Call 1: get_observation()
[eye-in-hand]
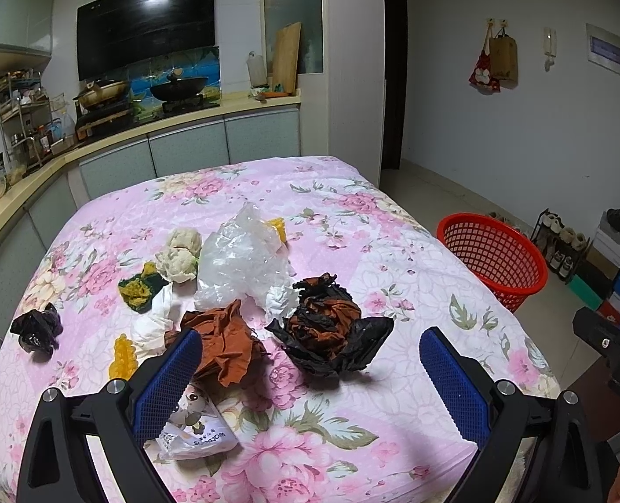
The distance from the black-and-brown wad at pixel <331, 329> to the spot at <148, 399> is 137 mm.
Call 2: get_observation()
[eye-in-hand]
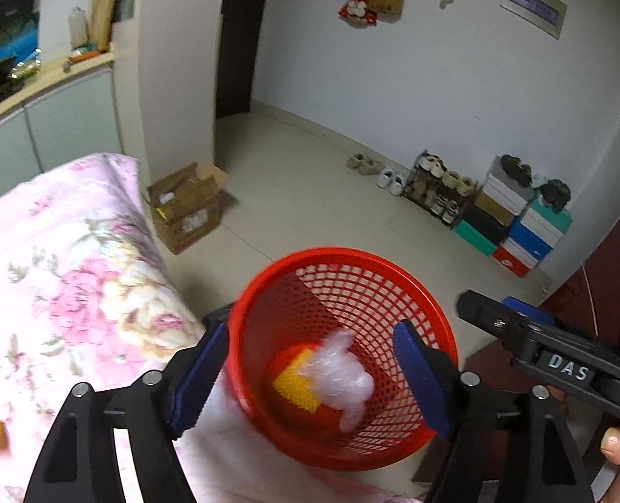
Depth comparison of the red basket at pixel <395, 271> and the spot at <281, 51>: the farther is the spot at <281, 51>.
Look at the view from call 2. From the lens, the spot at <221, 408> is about 141 mm away.
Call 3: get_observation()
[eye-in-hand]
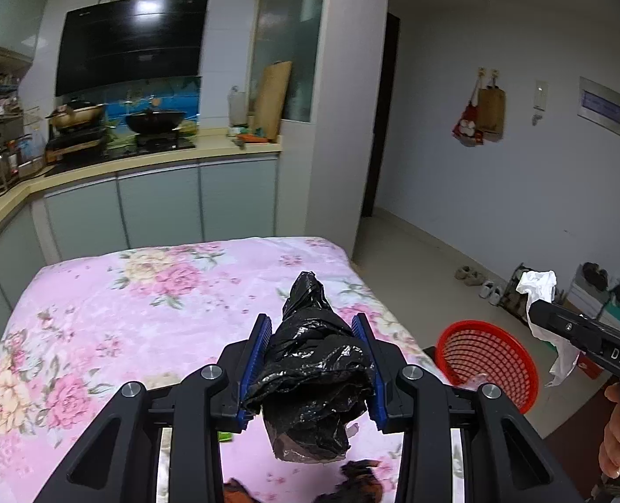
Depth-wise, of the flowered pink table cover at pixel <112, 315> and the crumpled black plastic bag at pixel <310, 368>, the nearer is the crumpled black plastic bag.
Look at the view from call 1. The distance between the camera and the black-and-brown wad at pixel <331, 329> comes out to 182 mm.
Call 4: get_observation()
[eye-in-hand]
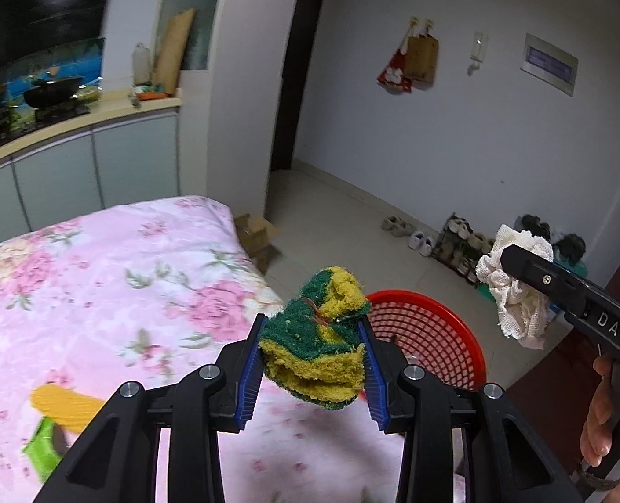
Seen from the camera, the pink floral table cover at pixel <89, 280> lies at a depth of 249 mm.
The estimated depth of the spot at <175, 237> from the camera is 348 mm.
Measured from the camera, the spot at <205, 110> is 810 mm away.
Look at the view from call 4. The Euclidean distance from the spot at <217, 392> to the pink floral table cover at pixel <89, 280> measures 304 mm.
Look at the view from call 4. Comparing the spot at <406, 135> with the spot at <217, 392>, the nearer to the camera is the spot at <217, 392>.
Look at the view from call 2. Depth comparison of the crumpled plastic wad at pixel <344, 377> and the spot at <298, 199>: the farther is the spot at <298, 199>.
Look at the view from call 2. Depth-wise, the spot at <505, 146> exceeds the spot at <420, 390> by 1140 mm.
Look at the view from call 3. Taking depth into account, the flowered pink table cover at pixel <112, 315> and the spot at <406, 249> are 2059 mm apart.
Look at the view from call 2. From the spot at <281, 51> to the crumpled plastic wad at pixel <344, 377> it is 2219 mm.
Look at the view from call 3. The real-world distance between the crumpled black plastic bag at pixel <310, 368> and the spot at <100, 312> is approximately 401 mm.
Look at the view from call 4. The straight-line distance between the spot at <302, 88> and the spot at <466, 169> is 1500 mm.
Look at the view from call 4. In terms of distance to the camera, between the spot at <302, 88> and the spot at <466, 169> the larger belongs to the spot at <302, 88>.
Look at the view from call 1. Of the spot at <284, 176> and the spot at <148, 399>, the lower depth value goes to the spot at <148, 399>.
